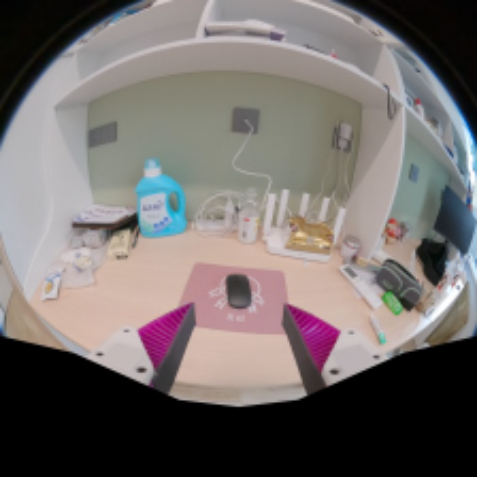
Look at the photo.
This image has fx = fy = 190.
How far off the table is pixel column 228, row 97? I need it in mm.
Approximately 495 mm
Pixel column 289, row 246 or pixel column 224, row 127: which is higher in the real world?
Pixel column 224, row 127
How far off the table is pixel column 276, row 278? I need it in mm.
Approximately 0 mm
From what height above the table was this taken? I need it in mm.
Approximately 362 mm
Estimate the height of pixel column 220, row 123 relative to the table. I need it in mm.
Approximately 392 mm
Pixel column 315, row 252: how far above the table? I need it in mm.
Approximately 38 mm
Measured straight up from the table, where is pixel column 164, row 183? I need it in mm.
Approximately 196 mm
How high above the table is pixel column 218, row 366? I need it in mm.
Approximately 0 mm
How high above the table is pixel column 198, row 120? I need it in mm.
Approximately 407 mm
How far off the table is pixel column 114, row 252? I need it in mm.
Approximately 30 mm
